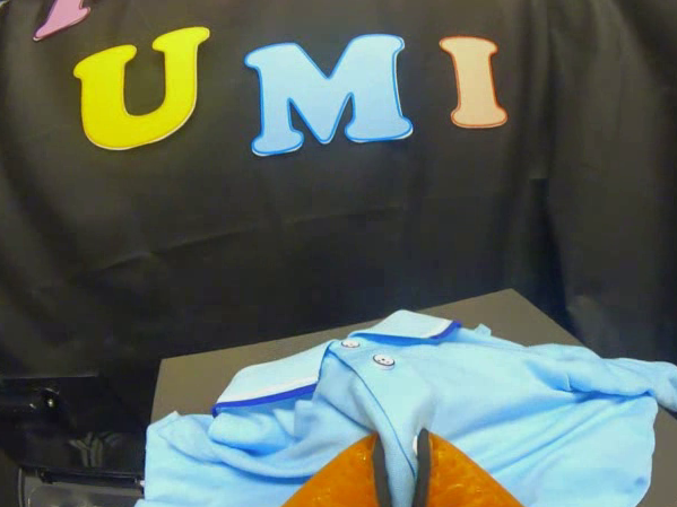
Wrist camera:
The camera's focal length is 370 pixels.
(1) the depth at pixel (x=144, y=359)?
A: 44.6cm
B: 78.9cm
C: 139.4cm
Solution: B
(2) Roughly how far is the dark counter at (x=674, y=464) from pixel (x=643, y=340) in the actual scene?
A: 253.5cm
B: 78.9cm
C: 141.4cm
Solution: B
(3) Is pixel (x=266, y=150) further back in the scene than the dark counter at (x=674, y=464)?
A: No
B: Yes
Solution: B
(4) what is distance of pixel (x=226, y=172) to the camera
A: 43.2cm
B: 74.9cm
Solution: B
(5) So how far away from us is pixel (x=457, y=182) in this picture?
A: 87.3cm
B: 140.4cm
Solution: A
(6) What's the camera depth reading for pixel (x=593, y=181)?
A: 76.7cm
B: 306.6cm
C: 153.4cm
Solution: A
